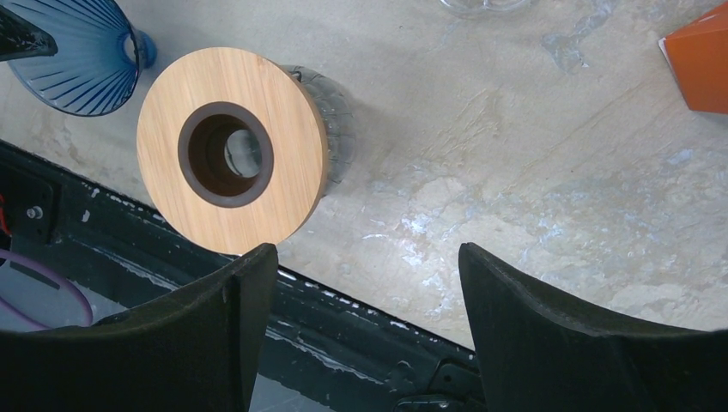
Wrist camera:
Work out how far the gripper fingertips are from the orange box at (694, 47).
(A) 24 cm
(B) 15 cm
A
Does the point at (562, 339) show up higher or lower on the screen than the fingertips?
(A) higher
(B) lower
B
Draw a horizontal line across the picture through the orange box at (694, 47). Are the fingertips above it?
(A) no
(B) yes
A
